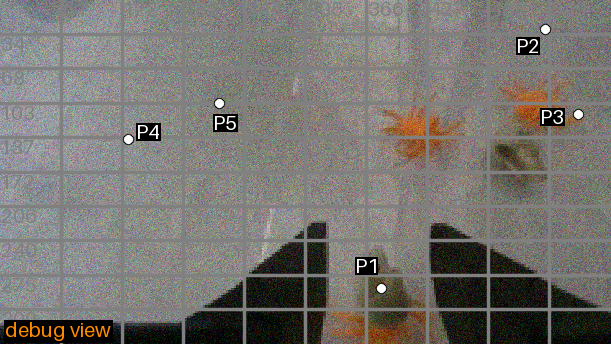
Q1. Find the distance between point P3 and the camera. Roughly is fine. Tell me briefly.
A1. 16 cm from the camera.

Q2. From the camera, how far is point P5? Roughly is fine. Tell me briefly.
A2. It's 18 cm away.

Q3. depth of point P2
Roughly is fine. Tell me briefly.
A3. It's about 19 cm away.

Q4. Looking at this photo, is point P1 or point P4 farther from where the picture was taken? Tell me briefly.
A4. The farther one is point P4.

